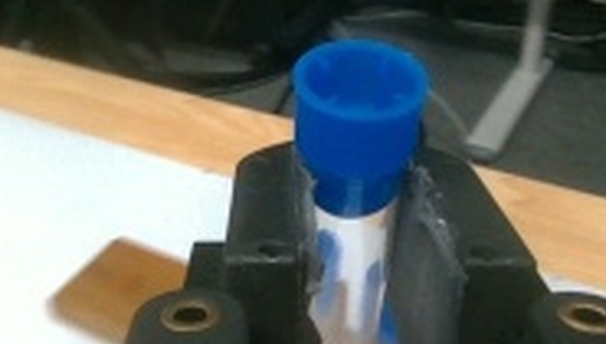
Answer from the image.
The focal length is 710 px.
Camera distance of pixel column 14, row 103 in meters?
0.53m.
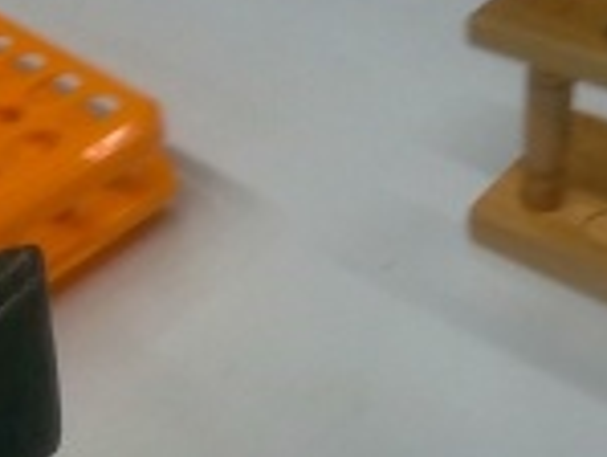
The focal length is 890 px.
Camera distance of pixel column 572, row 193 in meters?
0.28m.
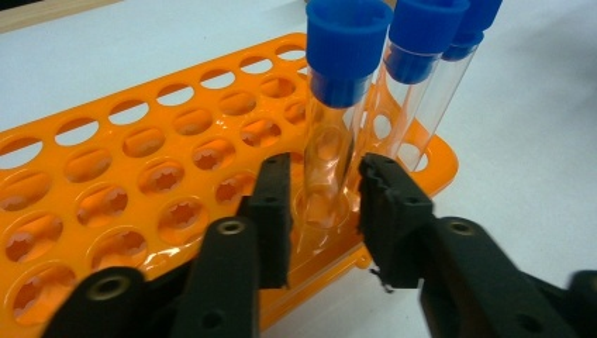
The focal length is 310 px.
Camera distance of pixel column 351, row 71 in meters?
0.06m.
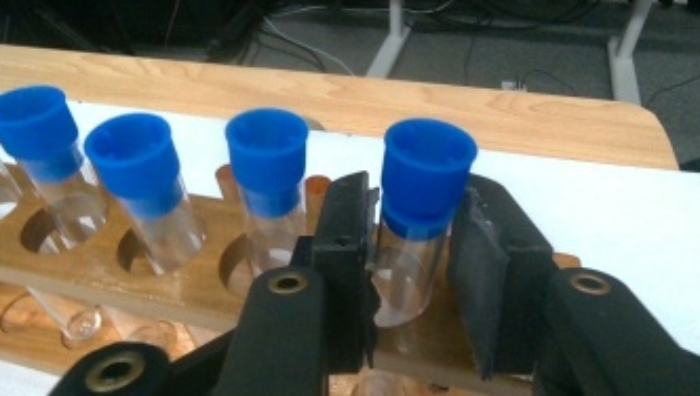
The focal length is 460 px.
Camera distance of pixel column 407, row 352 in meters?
0.08m.
